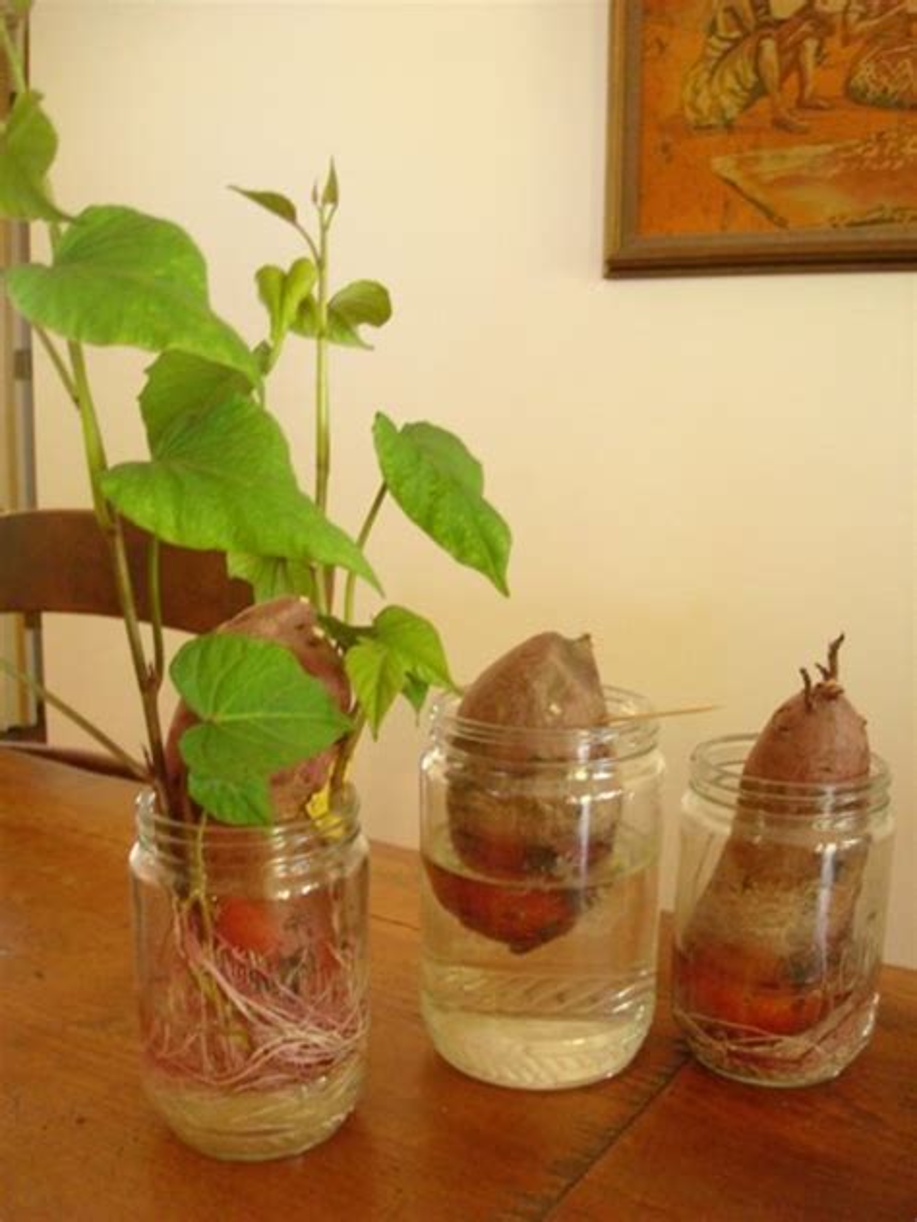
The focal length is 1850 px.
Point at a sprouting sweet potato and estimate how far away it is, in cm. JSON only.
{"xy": [780, 878], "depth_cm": 70.7}
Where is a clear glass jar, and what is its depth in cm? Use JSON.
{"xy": [540, 894], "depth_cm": 69.5}
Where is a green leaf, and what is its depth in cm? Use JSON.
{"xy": [229, 490], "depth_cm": 58.5}
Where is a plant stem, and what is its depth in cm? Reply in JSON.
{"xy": [122, 575], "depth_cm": 62.3}
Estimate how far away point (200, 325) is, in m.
0.551
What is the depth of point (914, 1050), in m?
0.753
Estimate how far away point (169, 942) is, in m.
0.655
